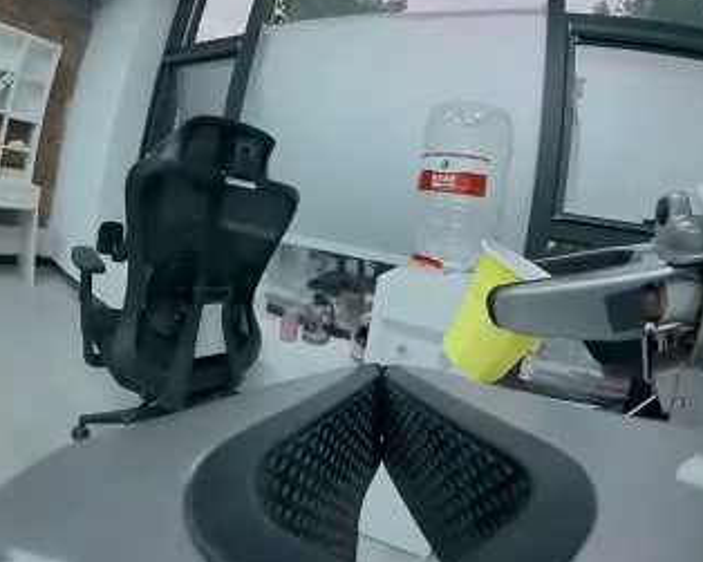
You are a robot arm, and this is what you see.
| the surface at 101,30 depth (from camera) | 1.974 metres |
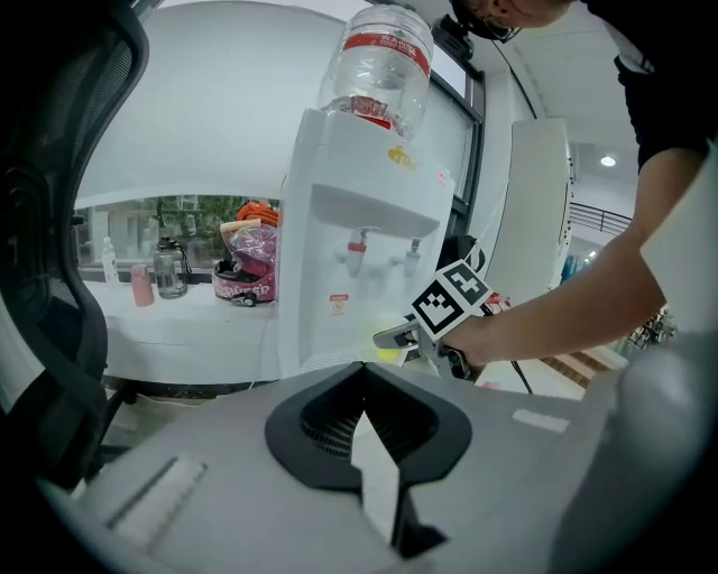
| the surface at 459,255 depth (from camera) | 0.826 metres |
